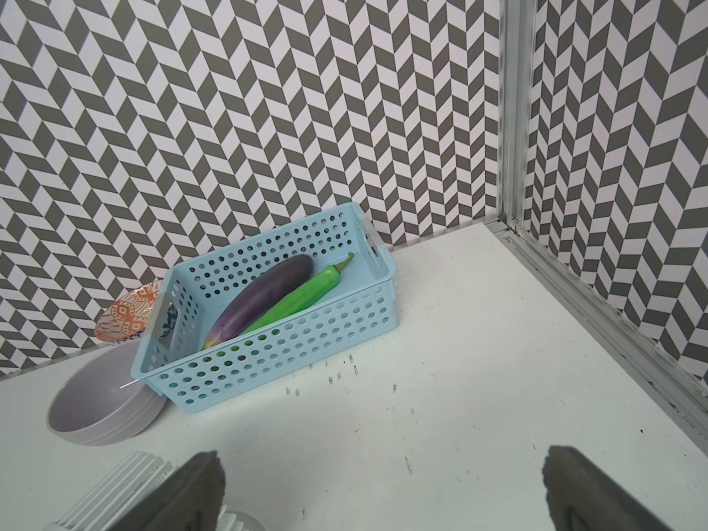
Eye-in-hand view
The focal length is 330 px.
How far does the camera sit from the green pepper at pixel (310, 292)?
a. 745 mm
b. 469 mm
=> b
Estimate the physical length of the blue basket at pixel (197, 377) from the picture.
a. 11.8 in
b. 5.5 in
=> a
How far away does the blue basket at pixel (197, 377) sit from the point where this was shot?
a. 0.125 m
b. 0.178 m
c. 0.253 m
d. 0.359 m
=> d
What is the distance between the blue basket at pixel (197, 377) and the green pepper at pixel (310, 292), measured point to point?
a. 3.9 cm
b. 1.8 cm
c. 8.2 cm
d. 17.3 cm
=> d
